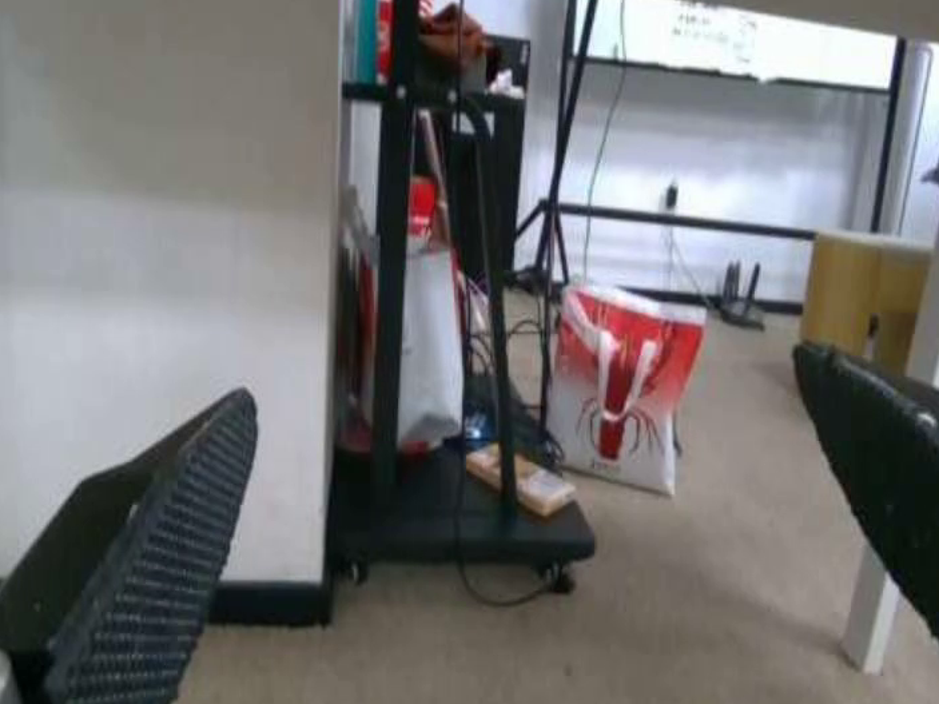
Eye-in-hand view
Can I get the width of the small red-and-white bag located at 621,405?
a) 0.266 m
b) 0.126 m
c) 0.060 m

a

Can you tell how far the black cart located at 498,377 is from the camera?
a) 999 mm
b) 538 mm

a

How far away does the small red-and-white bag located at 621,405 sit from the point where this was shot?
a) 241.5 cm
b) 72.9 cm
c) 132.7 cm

c

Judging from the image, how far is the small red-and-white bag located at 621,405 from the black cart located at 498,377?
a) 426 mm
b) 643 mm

a

